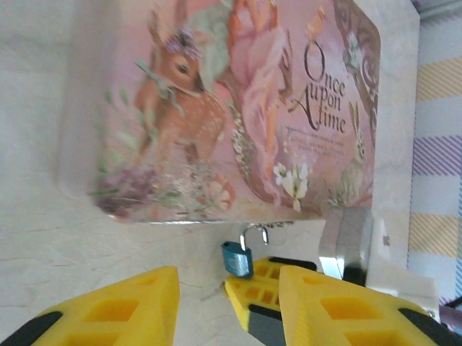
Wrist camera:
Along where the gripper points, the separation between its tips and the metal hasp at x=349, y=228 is 0.058 meters.
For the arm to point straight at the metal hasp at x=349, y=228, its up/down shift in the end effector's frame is 0.023 meters down.
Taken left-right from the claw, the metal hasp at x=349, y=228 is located 0.067 meters to the right.
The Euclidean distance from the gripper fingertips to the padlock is 0.123 meters.
